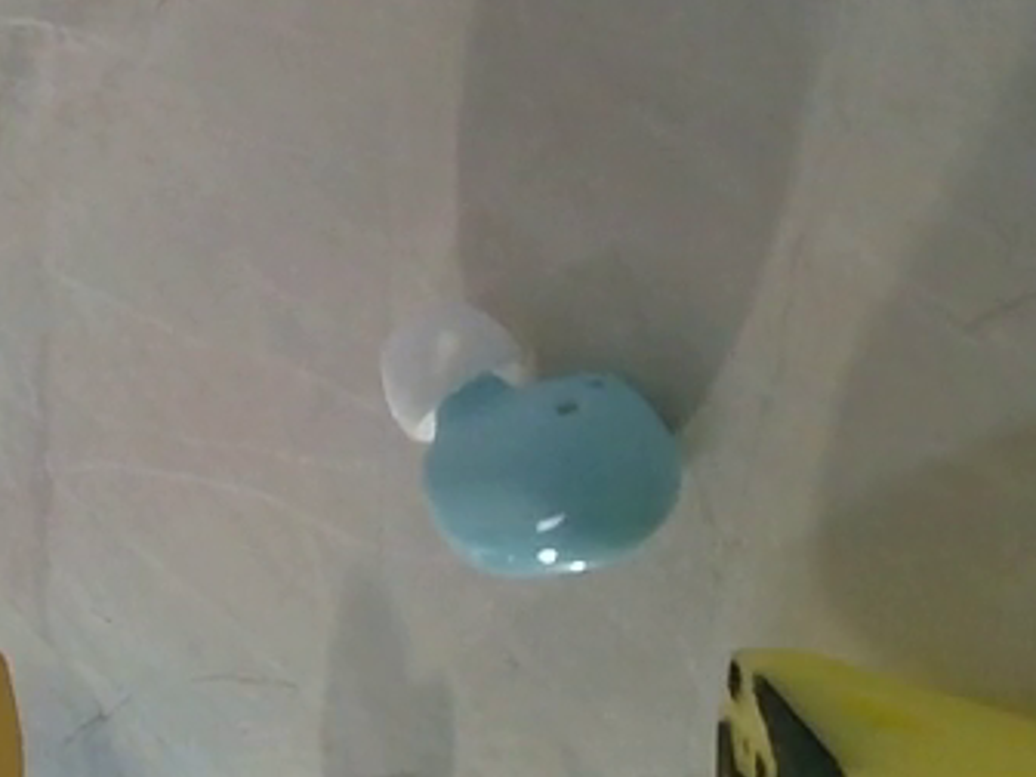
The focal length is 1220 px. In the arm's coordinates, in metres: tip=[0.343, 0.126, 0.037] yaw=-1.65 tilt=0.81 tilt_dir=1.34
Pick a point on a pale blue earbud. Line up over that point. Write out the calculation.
Pale blue earbud: pixel (547, 470)
Spot straight below the gripper: (570, 573)
Offset right in the image: about 0.007 m
Offset up in the image: about 0.019 m
Image right, in the arm's axes = (cos(yaw), sin(yaw)) = (cos(-1.65), sin(-1.65)) = (-0.079, -0.997)
Image up, in the arm's axes = (-sin(yaw), cos(yaw)) = (0.997, -0.079)
Move = offset right * image right + offset up * image up = 0.007 * (-0.079, -0.997) + 0.019 * (0.997, -0.079) = (0.018, -0.008) m
Target = tip + move = (0.343, 0.126) + (0.018, -0.008) = (0.361, 0.118) m
Distance to move = sqrt(0.018^2 + (-0.008)^2) = 0.01970 m
Lined up before moving (within 0.02 m)? 0.01970 < 0.02, so yes
